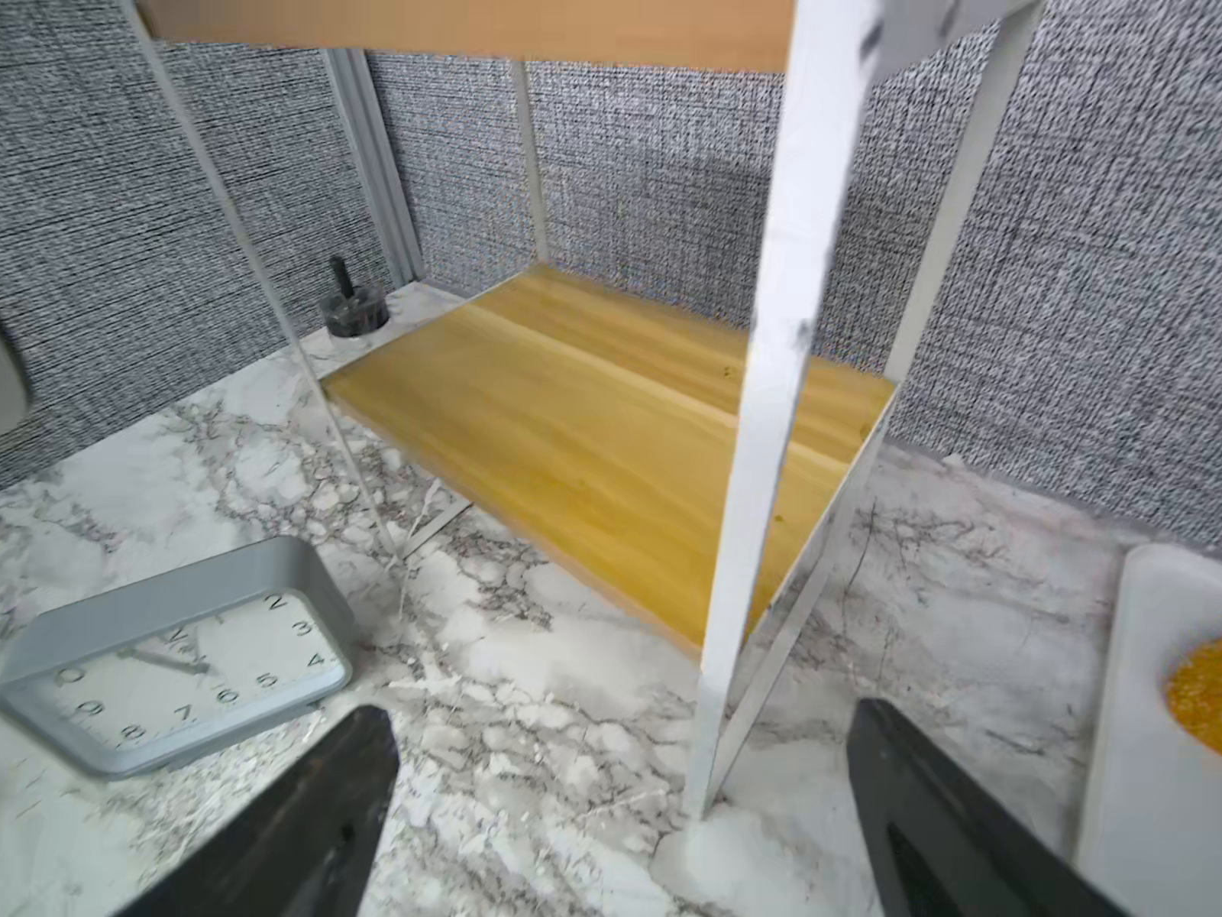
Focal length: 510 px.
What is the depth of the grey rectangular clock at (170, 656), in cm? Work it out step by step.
Actual size: about 11.5 cm
Edges: (145, 579), (204, 756)
Apparent size = sqrt((204 - 145)^2 + (756 - 579)^2) = 187 px
Distance = focal length * actual size / apparent size = 510 * 11.5 / 187 = 31.4 cm
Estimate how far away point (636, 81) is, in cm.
51.2
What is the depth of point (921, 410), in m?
0.497
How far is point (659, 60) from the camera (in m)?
0.091
